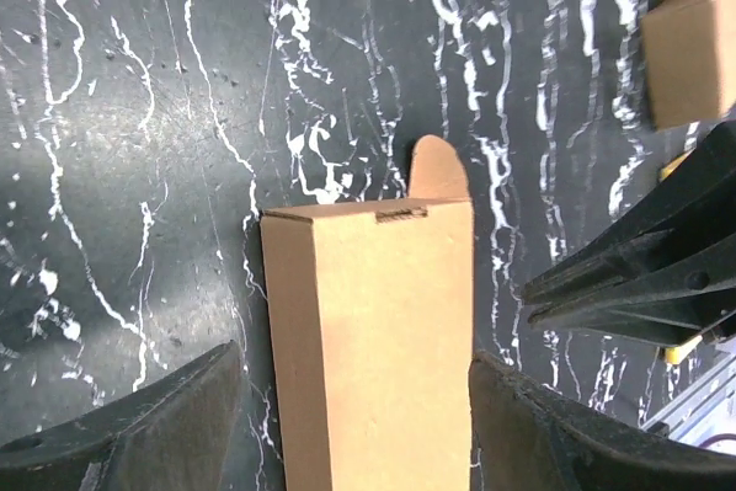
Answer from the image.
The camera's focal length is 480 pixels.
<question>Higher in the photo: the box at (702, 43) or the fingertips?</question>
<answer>In the photo, the box at (702, 43) appears higher than the fingertips.</answer>
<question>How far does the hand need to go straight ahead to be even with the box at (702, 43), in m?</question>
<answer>0.298m forward.</answer>
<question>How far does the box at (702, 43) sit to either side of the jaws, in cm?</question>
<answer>About 25.9cm to the right, I think.</answer>
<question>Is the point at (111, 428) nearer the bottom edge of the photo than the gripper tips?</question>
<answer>Yes.</answer>
